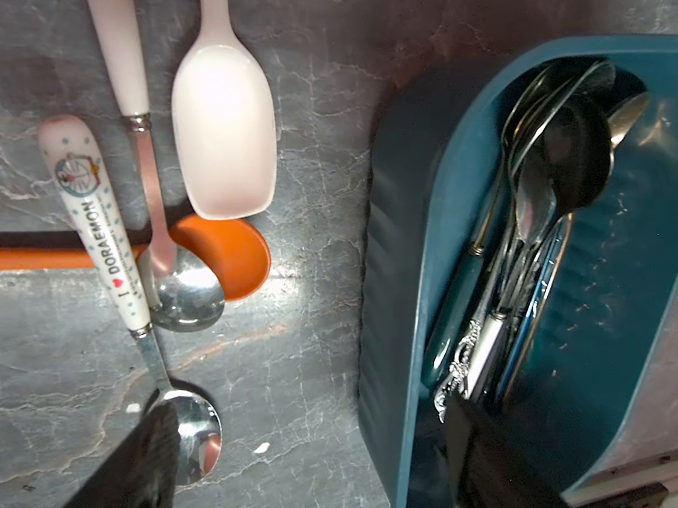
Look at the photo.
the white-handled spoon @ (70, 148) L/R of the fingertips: left
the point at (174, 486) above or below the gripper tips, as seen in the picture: below
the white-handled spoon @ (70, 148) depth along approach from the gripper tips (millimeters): 53
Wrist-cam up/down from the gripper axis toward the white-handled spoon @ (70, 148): up
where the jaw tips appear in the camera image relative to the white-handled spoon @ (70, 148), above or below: below
